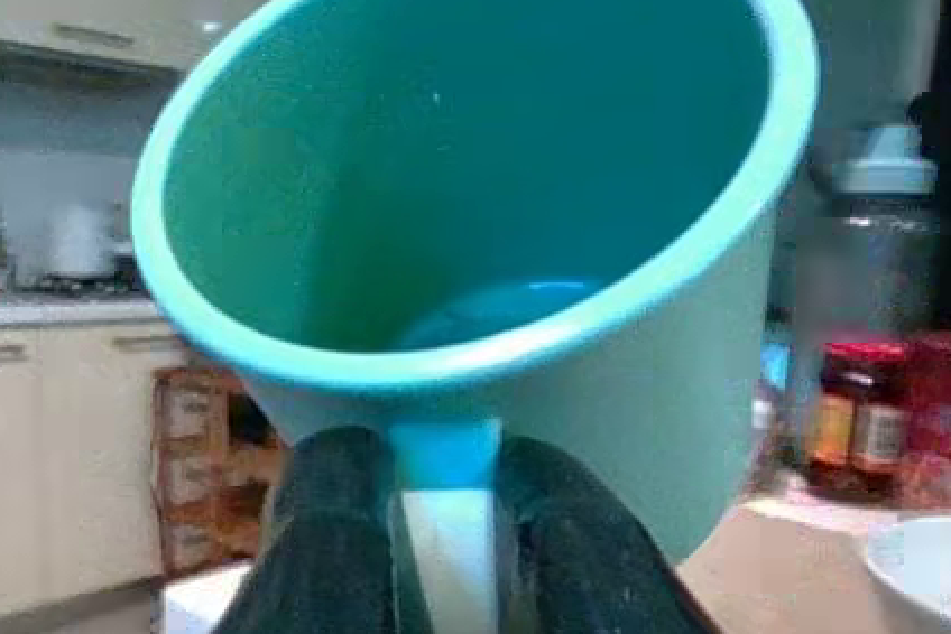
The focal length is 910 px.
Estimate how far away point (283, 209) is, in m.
0.142
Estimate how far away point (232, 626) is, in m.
0.066
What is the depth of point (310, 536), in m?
0.073
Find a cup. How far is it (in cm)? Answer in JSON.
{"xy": [458, 196], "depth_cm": 16.2}
